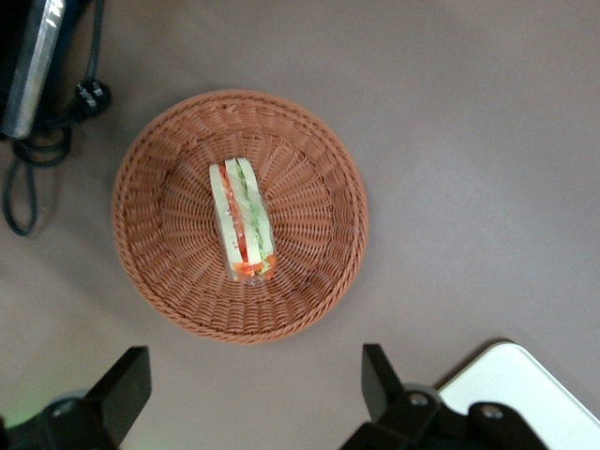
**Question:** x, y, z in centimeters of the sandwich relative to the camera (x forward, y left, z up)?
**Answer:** (36.6, 5.8, 0.4)

